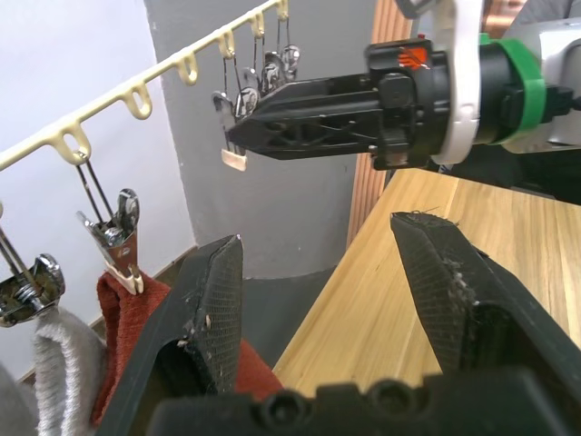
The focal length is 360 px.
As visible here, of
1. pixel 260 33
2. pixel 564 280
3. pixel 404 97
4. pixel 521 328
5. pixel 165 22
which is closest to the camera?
pixel 521 328

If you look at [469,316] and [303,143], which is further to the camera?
[303,143]

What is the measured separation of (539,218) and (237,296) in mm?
522

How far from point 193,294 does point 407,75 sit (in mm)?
133

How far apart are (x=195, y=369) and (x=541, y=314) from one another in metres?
0.063

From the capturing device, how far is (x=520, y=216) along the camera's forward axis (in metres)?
0.489

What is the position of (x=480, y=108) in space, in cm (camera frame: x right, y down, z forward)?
(8.2, -4.7, 16.0)

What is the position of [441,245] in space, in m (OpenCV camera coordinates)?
(0.032, 0.007, 0.078)

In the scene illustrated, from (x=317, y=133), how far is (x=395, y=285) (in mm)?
268

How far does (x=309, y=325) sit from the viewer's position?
34.8 centimetres

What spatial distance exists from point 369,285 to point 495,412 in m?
0.343

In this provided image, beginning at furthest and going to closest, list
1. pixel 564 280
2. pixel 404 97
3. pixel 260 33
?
pixel 564 280 > pixel 260 33 > pixel 404 97

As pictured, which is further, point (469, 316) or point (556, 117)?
point (556, 117)

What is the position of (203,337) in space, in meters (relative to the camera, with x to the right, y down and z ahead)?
(-0.017, 0.023, 0.067)

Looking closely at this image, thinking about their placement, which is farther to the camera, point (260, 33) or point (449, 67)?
point (260, 33)

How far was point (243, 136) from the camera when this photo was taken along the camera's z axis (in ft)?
0.558

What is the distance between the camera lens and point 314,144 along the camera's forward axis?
16.9cm

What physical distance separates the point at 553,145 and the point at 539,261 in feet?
1.034

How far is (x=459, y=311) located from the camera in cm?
6.7

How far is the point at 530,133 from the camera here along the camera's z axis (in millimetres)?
166

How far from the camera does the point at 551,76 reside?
15.5 cm

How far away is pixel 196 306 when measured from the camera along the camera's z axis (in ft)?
0.230

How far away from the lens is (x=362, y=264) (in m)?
0.409
